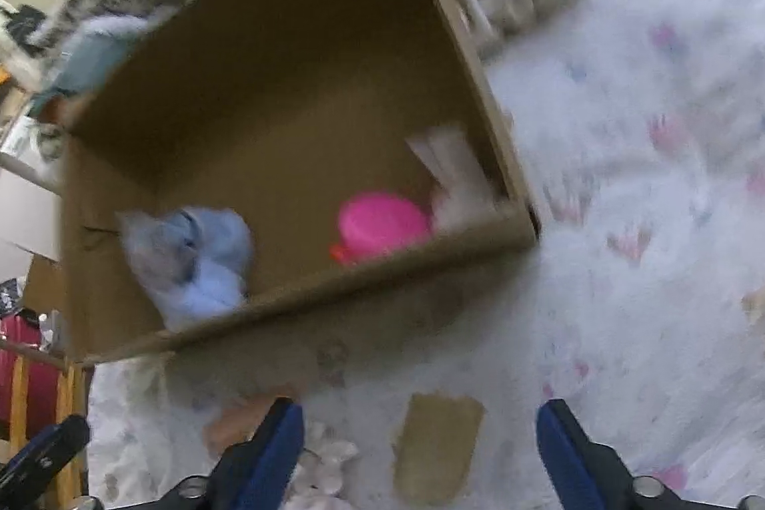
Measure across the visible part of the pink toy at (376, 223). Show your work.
Real span ≈ 4.3 cm
Edge pixels: (339, 233), (423, 211)
Apparent span = √((423 - 339)² + (233 - 211)²) = 87 px
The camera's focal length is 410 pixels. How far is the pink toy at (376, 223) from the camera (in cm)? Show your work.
Depth = focal length · real span / apparent span = 410 · 4.3 / 87 = 20.3 cm
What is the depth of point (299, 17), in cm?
20.3
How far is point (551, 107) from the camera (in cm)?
20.6
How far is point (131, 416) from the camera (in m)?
0.270
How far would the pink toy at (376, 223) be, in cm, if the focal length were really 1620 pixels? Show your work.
Depth = focal length · real span / apparent span = 1620 · 4.3 / 87 = 80.1 cm
